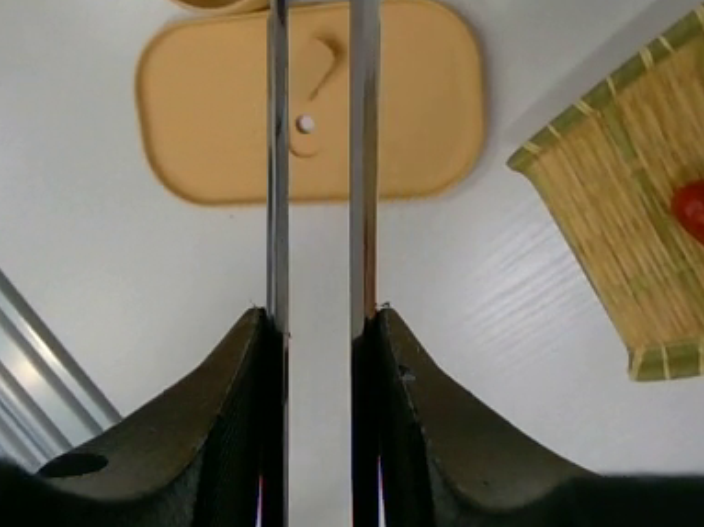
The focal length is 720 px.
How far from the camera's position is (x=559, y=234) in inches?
14.39

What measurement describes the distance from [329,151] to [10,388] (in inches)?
11.37

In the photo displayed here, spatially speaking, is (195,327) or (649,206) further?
(195,327)

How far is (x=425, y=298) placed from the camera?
0.395 meters

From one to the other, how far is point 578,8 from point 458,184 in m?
0.102

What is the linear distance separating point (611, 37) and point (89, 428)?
0.398m

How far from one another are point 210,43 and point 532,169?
17.9 centimetres

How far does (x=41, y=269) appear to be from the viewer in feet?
1.488

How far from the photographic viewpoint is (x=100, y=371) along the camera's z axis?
0.468 metres

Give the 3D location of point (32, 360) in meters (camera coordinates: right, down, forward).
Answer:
(-0.214, 0.065, 0.479)

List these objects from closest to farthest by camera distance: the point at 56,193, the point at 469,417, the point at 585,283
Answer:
the point at 469,417 < the point at 585,283 < the point at 56,193

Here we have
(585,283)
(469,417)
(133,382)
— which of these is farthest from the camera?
(133,382)

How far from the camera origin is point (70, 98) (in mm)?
409

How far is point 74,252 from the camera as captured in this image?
0.443m

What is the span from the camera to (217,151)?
0.393 m

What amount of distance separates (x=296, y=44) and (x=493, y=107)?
0.104m

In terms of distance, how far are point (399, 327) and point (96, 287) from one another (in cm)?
35.5

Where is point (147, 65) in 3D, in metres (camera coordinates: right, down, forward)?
(-0.111, -0.108, 0.384)

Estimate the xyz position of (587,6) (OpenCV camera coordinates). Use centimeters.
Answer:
(10.9, -12.0, 32.9)

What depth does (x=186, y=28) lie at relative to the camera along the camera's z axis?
37.4cm

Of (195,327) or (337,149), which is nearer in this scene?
(337,149)

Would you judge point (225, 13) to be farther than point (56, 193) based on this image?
No

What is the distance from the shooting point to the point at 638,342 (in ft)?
1.141
